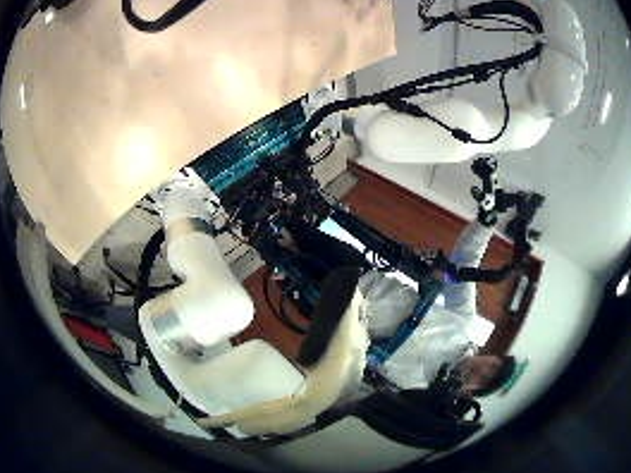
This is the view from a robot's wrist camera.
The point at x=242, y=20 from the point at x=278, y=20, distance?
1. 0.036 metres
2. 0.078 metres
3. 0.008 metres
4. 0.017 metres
2. 0.078 metres
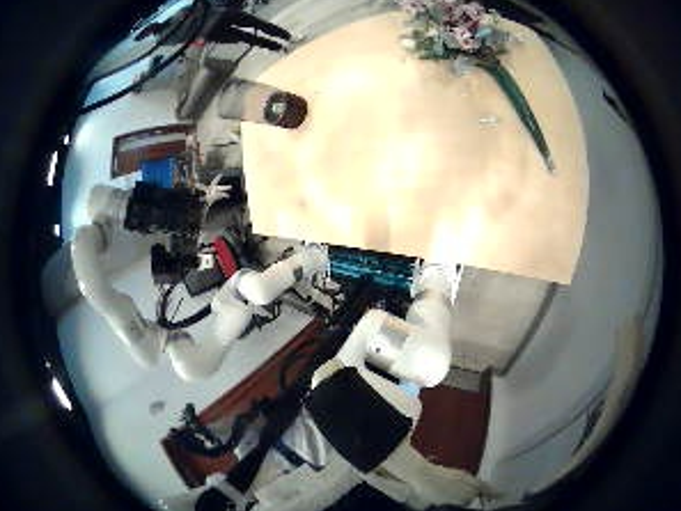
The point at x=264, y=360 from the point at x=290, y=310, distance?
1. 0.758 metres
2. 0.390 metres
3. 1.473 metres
1. 0.758 metres
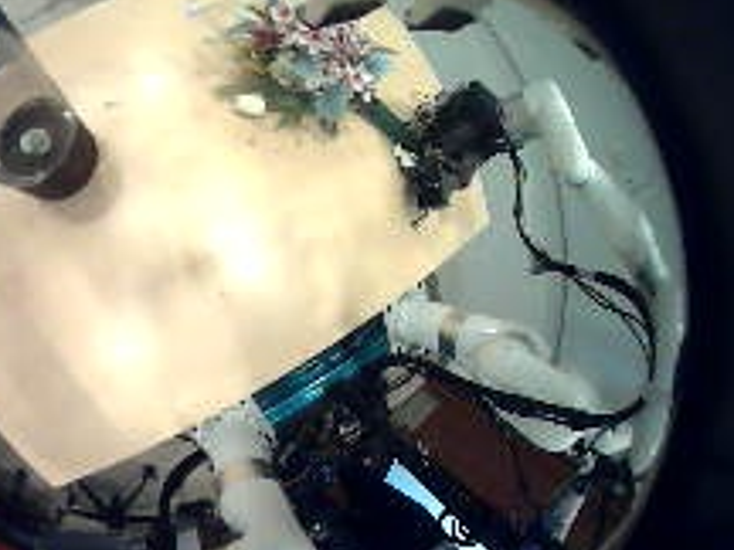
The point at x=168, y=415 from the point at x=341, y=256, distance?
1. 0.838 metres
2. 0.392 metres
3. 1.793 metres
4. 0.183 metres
2. 0.392 metres
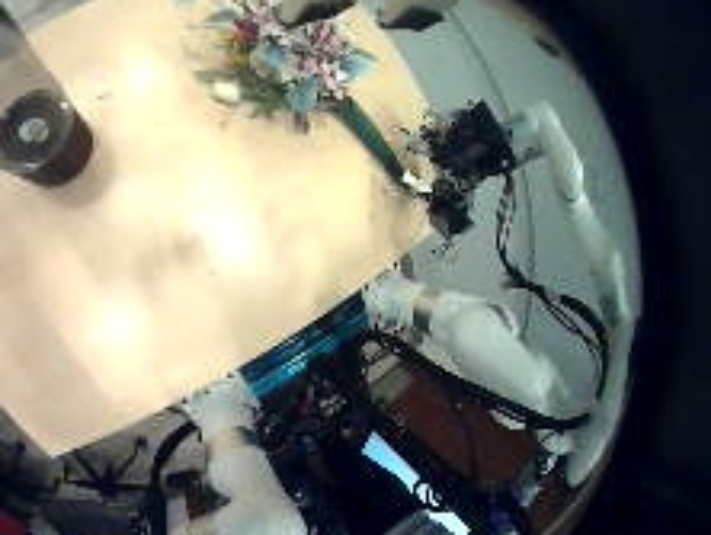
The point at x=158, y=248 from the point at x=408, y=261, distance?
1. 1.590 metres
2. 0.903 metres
1. 1.590 metres
